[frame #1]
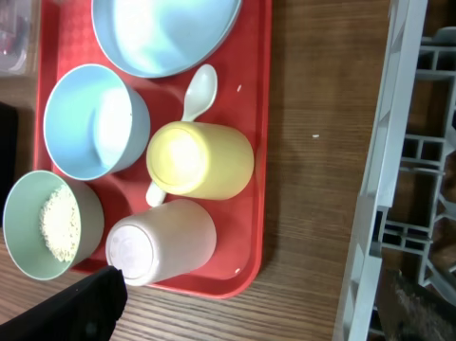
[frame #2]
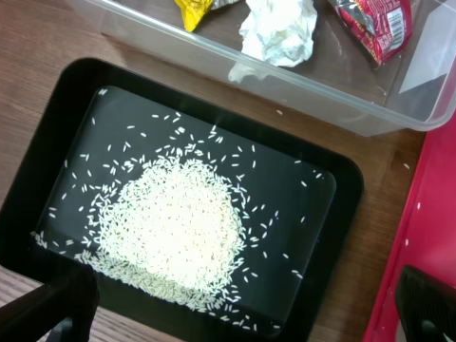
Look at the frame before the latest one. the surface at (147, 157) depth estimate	9.7 in
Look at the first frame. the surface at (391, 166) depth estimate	6.4 in
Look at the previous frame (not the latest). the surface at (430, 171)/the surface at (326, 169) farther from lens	the surface at (326, 169)
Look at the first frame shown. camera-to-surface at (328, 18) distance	10.9 in
